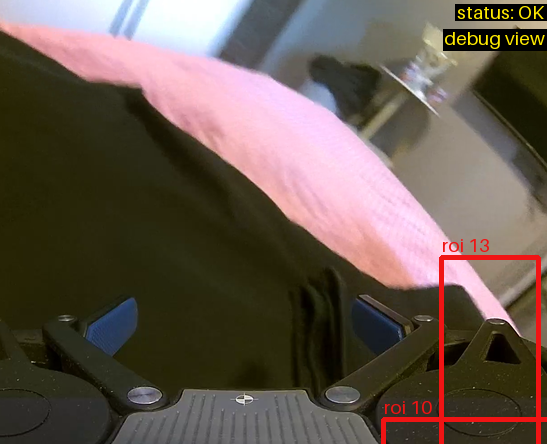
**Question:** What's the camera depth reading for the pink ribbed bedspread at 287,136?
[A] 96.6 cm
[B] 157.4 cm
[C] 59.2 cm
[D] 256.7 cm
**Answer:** [C]

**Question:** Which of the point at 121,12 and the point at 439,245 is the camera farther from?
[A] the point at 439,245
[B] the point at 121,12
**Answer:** [B]

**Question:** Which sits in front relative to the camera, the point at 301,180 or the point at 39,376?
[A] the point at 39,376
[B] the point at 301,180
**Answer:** [A]

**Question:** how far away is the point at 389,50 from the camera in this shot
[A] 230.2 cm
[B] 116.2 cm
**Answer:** [A]

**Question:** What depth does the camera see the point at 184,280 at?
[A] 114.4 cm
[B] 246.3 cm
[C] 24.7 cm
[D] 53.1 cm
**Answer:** [C]

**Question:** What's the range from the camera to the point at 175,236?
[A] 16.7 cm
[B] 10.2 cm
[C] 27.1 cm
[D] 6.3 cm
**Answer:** [C]

